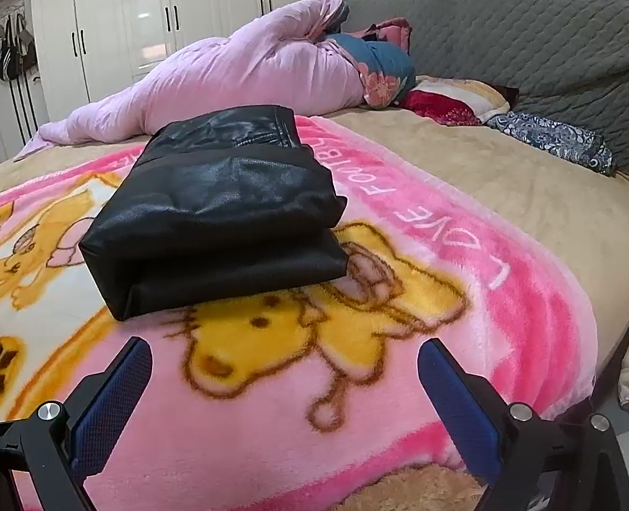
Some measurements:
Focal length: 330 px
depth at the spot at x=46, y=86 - 68.5 inches
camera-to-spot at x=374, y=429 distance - 6.6 inches
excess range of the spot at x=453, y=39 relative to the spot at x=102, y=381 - 38.5 inches
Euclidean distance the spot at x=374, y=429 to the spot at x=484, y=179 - 17.8 inches
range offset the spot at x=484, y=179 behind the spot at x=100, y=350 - 10.8 inches
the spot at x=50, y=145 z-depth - 46.9 inches
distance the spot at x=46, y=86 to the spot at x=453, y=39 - 112.5 inches
